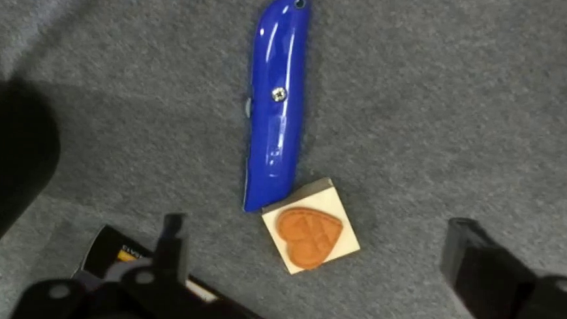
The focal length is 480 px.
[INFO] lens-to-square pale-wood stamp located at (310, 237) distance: 326 mm
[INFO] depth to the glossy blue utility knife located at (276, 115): 299 mm
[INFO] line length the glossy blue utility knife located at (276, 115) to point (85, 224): 163 mm
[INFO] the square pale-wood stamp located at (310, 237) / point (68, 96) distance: 185 mm
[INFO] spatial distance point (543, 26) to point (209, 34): 200 mm
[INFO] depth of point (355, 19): 299 mm
